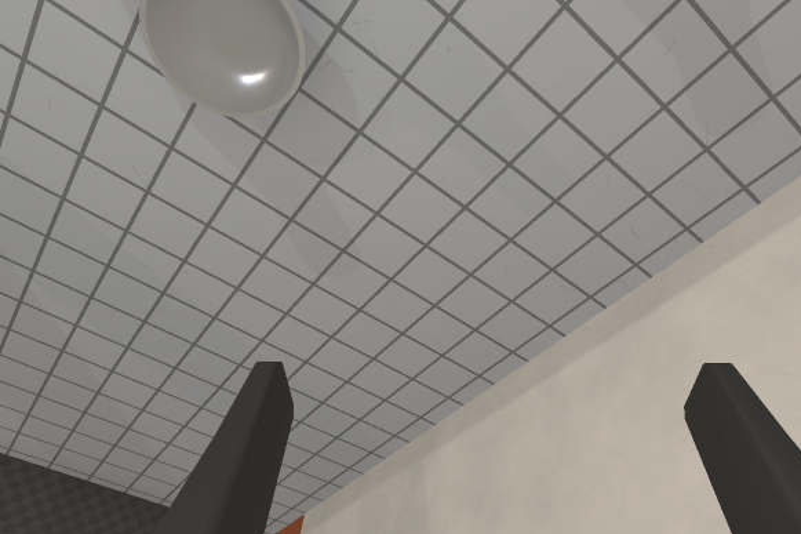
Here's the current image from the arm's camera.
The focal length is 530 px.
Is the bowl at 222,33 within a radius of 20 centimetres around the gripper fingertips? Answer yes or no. no
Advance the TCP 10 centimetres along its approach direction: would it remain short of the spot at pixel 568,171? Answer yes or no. yes
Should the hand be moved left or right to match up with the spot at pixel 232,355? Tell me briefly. The spot at pixel 232,355? left.
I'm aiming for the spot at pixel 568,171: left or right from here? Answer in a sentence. I'm going with right.
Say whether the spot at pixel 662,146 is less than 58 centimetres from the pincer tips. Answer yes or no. yes
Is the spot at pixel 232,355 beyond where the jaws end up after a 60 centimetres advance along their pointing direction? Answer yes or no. no
